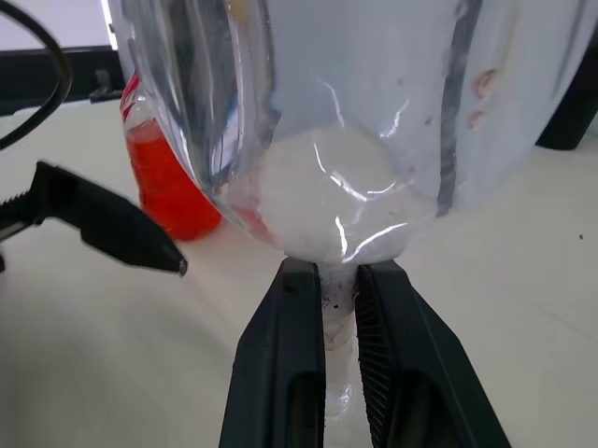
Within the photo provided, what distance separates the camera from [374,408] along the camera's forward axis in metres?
0.071

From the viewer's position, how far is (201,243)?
30.0 cm

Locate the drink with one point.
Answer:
(168,181)

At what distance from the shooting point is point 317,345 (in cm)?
6.2

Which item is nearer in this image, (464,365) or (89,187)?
(464,365)

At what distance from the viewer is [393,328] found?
0.066 meters

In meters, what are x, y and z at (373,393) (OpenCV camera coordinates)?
(0.015, 0.033, 0.071)

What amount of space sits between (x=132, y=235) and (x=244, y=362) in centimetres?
10.9

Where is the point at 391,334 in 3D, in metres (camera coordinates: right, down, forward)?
(0.017, 0.020, 0.065)

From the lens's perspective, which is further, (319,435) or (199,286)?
(199,286)

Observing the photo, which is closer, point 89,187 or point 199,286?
point 89,187

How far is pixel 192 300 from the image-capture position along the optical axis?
0.796 ft

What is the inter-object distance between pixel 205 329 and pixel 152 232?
94mm

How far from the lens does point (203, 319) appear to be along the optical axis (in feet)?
0.751

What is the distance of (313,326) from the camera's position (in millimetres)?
65

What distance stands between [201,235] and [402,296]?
24.2 centimetres

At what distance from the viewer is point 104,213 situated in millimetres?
154
